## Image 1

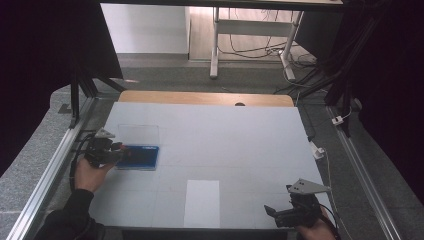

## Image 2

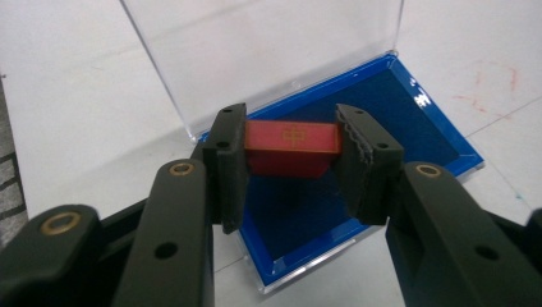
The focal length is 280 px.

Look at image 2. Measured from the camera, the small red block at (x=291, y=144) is 10.3 cm away.
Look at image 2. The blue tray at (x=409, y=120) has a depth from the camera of 15.8 cm.
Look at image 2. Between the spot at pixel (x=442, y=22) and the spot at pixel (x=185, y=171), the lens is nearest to the spot at pixel (x=185, y=171).
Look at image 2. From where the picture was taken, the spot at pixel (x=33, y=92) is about 17.7 cm away.
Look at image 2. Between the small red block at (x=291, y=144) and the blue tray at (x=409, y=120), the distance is 9.2 cm.
